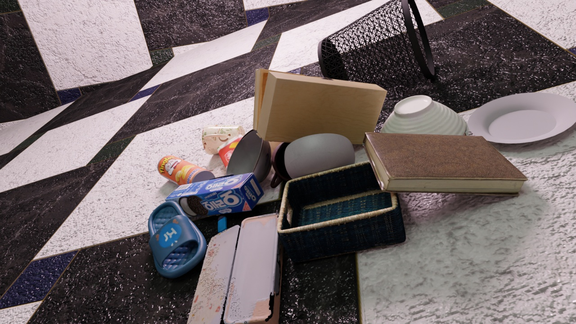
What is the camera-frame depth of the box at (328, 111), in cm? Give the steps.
Edge pixels: (254, 102), (378, 119)
Actual size parallel to the image plane ≈ 25.7 cm
Size in pixels = √((378 - 254)² + (119 - 102)²) = 125 px
Focal length ≈ 410 px
Depth = focal length × actual size / size in pixels = 410 × 25.7 / 125 = 84.3 cm
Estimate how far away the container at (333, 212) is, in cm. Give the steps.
Edge pixels: (277, 225), (399, 201)
Actual size parallel to the image plane ≈ 20.3 cm
Size in pixels = √((399 - 277)² + (225 - 201)²) = 124 px
Depth = focal length × actual size / size in pixels = 410 × 20.3 / 124 = 67.1 cm
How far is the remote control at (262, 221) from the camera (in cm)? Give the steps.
Edge pixels: (241, 228), (277, 221)
Actual size parallel to the image plane ≈ 6.7 cm
Size in pixels = √((277 - 241)² + (228 - 221)²) = 37 px
Depth = focal length × actual size / size in pixels = 410 × 6.7 / 37 = 74.2 cm
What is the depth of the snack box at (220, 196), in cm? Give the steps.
Edge pixels: (166, 200), (260, 184)
Actual size parallel to the image plane ≈ 19.7 cm
Size in pixels = √((260 - 166)² + (200 - 184)²) = 95 px
Depth = focal length × actual size / size in pixels = 410 × 19.7 / 95 = 85.0 cm
